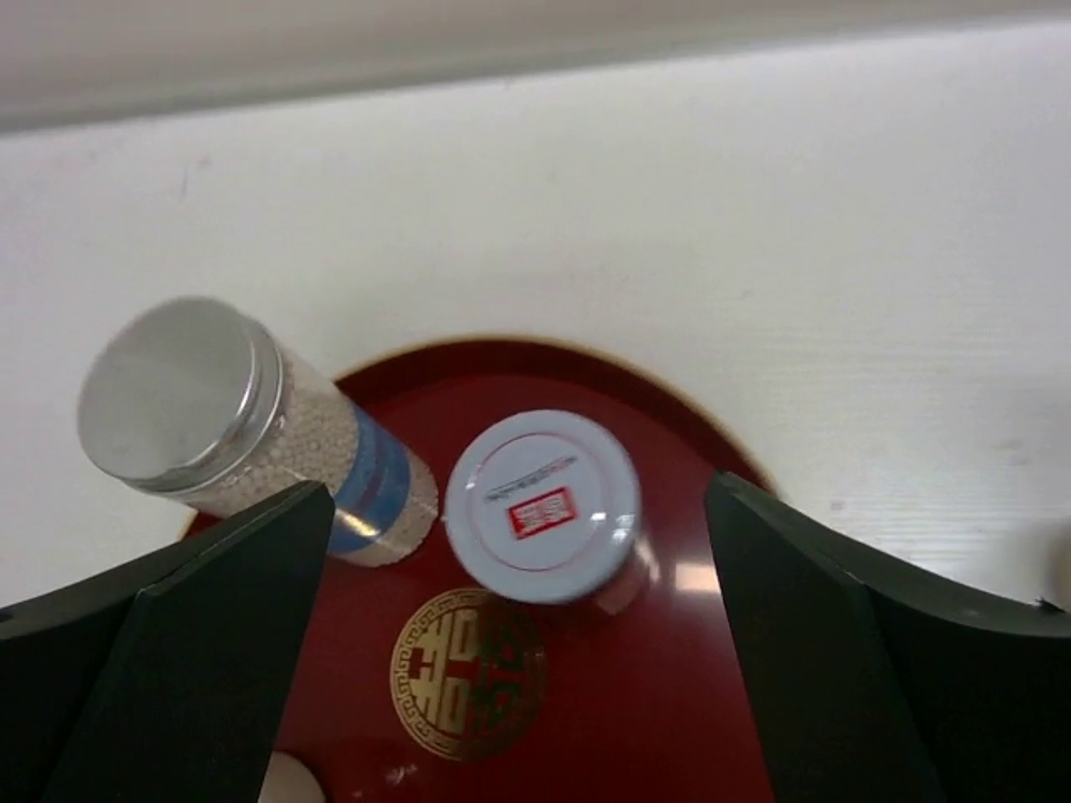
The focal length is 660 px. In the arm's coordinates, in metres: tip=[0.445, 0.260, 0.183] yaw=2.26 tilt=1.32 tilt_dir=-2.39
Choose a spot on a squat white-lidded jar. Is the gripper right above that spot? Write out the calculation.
Squat white-lidded jar: at (544, 489)
Where the gripper would land: (560, 545)
Offset right in the image ≈ -0.004 m
Offset up in the image ≈ 0.017 m
Image right, in the arm's axes = (cos(yaw), sin(yaw)) = (cos(2.26), sin(2.26)) = (-0.636, 0.772)
Image up, in the arm's axes = (-sin(yaw), cos(yaw)) = (-0.772, -0.636)
Move = offset right × image right + offset up × image up = -0.004 × (-0.636, 0.772) + 0.017 × (-0.772, -0.636) = (-0.011, -0.014) m
Goal = tip + move = (0.445, 0.260) + (-0.011, -0.014) = (0.434, 0.246) m
Length of the move = √((-0.011)² + (-0.014)²) = 0.018 m
Lined up (within 0.02 m)? 0.018 < 0.02, so yes
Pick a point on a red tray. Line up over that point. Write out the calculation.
Red tray: at (586, 706)
Where the gripper would land: (560, 545)
Offset right in the image ≈ -0.009 m, ignoring height (the point only appears right of the landing spot because of the viewpoint)
Offset up in the image ≈ -0.043 m
Image right, in the arm's axes = (cos(yaw), sin(yaw)) = (cos(2.26), sin(2.26)) = (-0.636, 0.772)
Image up, in the arm's axes = (-sin(yaw), cos(yaw)) = (-0.772, -0.636)
Move = offset right × image right + offset up × image up = -0.009 × (-0.636, 0.772) + (-0.043) × (-0.772, -0.636) = (0.039, 0.020) m
Goal = tip + move = (0.445, 0.260) + (0.039, 0.020) = (0.484, 0.280) m
Length of the move = √(0.039² + 0.020²) = 0.044 m
Lined up before moving (within 0.02 m)? 0.044 ≥ 0.02, so no
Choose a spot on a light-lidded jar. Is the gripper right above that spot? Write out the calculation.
Light-lidded jar: at (203, 414)
Where the gripper would land: (560, 545)
Offset right in the image ≈ -0.088 m
Offset up in the image ≈ 0.028 m
Image right, in the arm's axes = (cos(yaw), sin(yaw)) = (cos(2.26), sin(2.26)) = (-0.636, 0.772)
Image up, in the arm's axes = (-sin(yaw), cos(yaw)) = (-0.772, -0.636)
Move = offset right × image right + offset up × image up = -0.088 × (-0.636, 0.772) + 0.028 × (-0.772, -0.636) = (0.034, -0.086) m
Goal = tip + move = (0.445, 0.260) + (0.034, -0.086) = (0.479, 0.174) m
Length of the move = √(0.034² + (-0.086)²) = 0.092 m
Lined up (within 0.02 m)? 0.092 ≥ 0.02, so no
